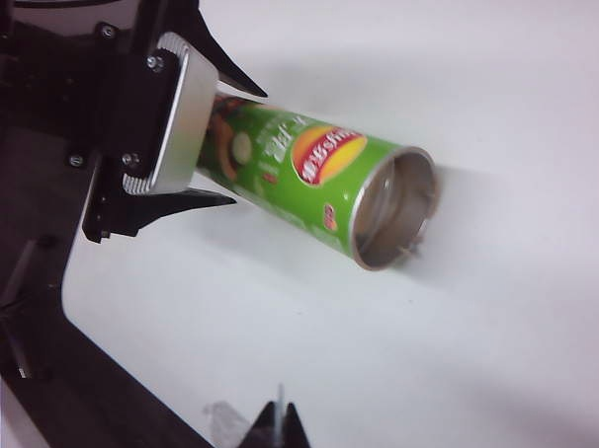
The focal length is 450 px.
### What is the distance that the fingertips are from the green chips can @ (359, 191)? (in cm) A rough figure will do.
14 centimetres

